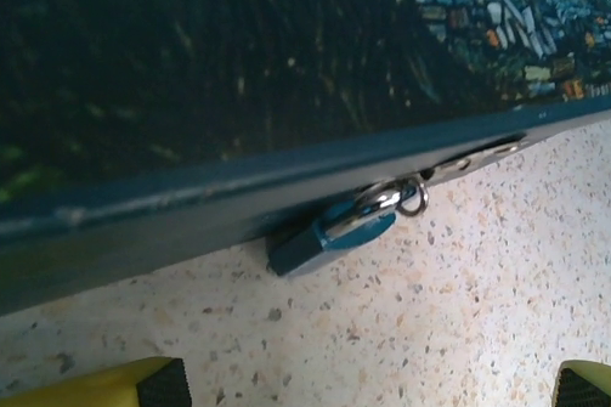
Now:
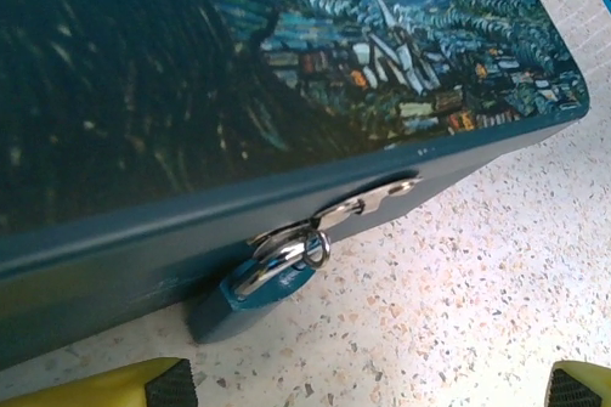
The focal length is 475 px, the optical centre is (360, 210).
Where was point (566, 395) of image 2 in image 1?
on the gripper
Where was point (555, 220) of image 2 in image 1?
hidden
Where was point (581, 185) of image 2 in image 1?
out of view
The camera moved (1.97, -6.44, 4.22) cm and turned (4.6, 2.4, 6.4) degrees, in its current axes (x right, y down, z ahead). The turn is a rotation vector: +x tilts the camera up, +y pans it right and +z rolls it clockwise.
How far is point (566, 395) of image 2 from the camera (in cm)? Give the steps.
In image 1: it moves with the camera, so can't triangulate
Depth by eye ≈ 8.4 cm
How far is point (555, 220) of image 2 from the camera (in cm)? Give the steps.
In image 1: hidden, so can't triangulate
Depth by eye ≈ 24.0 cm
